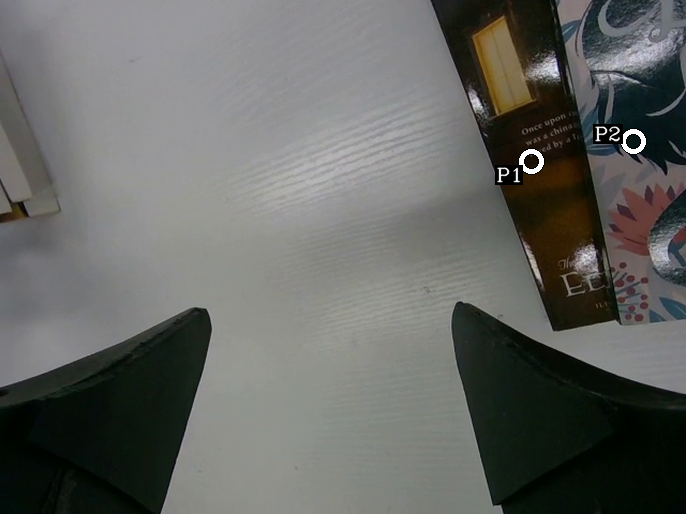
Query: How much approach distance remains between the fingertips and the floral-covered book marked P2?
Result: 0.046 m
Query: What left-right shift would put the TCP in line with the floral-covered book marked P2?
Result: right by 0.107 m
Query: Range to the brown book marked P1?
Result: 0.184 m
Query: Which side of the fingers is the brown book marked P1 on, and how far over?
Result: right by 0.087 m
